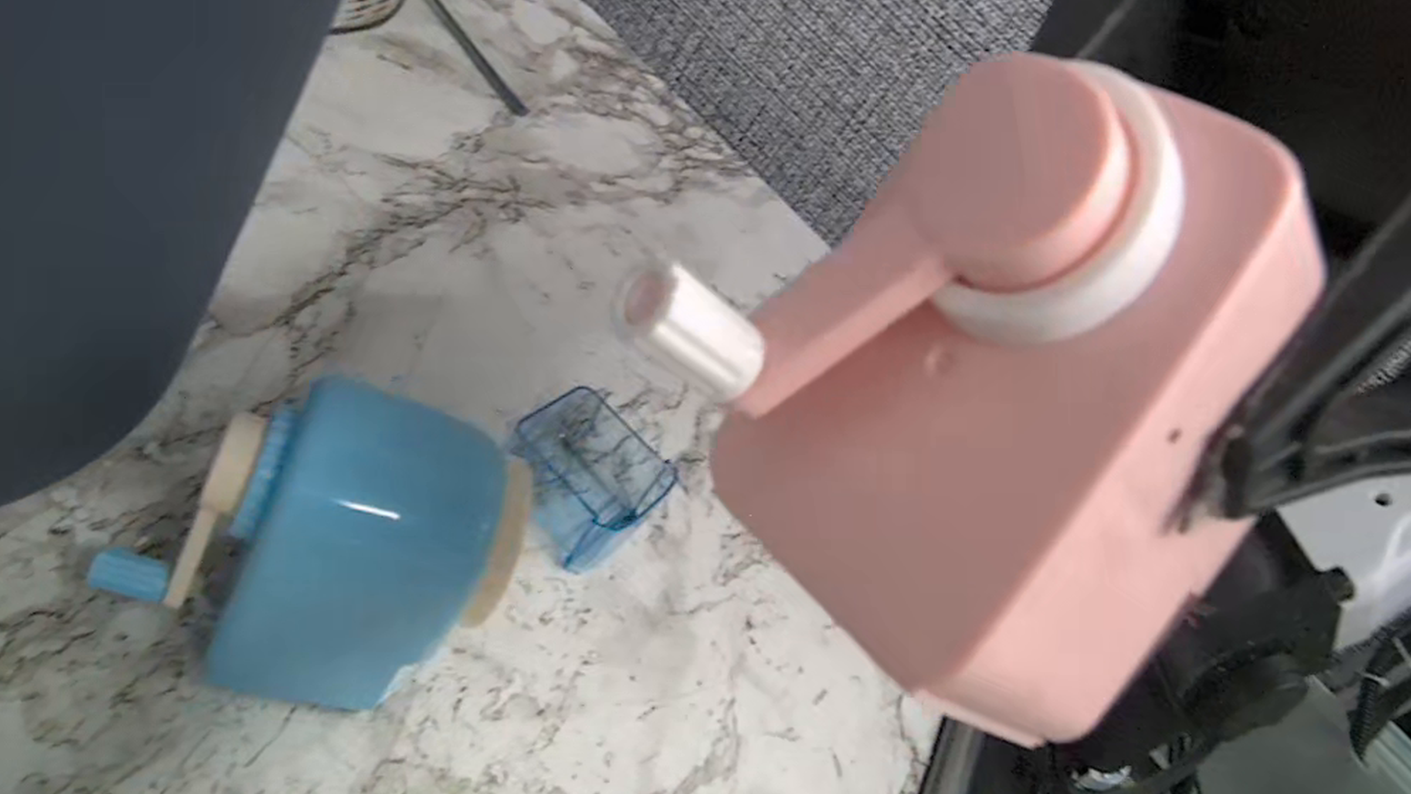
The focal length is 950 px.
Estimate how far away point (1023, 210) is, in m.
0.108
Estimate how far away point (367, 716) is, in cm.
28.3
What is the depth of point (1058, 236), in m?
0.105
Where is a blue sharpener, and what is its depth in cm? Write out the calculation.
Location: (352, 540)
Edge pixels: (206, 672), (457, 418)
Apparent size = √((457 - 206)² + (672 - 418)²) = 357 px
Actual size ≈ 9.2 cm
Distance = focal length × actual size / apparent size = 950 × 9.2 / 357 = 24.5 cm
